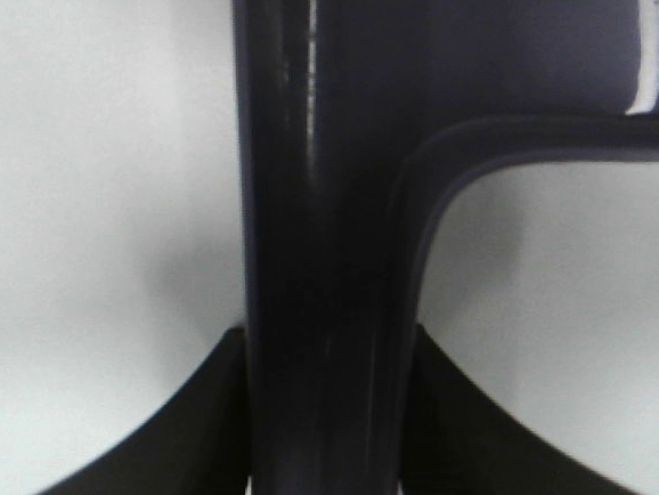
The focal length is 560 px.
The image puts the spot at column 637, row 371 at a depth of 14.6 cm.
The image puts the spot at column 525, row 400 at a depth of 14.8 cm.
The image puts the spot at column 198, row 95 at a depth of 11.3 cm.
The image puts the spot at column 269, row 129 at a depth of 11.6 cm.
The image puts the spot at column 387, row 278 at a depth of 13.1 cm.
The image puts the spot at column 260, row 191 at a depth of 12.2 cm.
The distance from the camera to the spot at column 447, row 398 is 9.2 cm.
